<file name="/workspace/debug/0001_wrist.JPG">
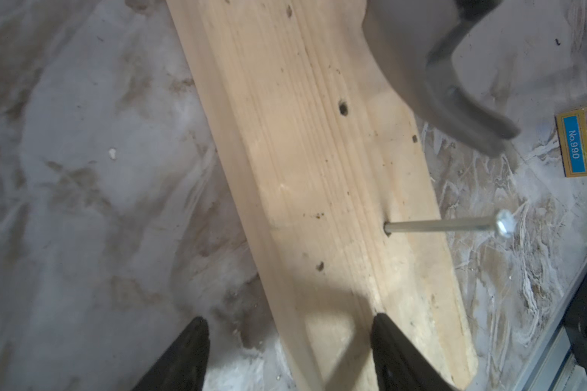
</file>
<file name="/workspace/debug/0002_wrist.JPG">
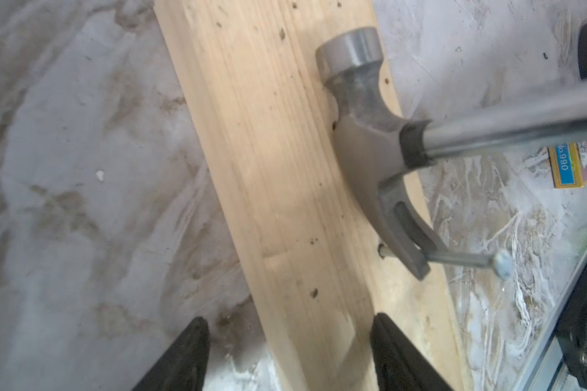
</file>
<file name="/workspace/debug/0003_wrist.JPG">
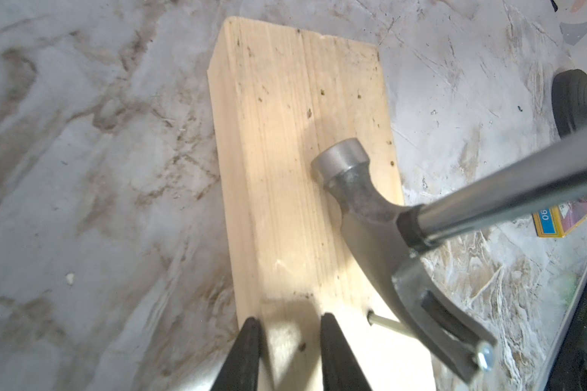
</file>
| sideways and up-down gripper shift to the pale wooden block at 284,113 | Left by 0.002 meters, up by 0.065 meters |
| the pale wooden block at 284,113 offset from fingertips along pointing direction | 0.045 meters |
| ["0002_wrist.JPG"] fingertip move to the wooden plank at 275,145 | Left by 0.004 meters, up by 0.060 meters, forward by 0.020 meters |
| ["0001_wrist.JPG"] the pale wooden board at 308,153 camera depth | 0.090 meters |
